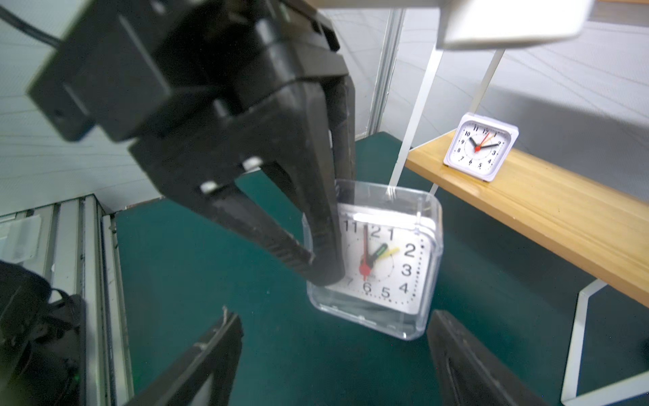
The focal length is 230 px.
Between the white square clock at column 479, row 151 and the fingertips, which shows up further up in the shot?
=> the white square clock at column 479, row 151
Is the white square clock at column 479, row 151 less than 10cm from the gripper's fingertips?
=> no
